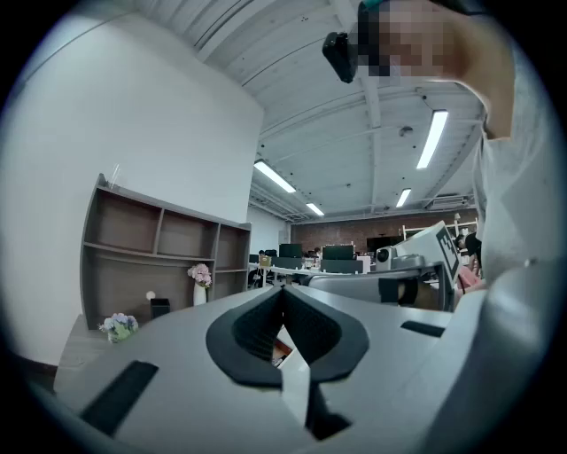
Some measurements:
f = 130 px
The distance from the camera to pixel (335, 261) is 2.42 m.
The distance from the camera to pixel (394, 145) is 1.75 m.
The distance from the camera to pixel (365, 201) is 4.12 m.
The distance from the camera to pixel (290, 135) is 1.92 m.
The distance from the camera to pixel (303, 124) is 1.69 m.
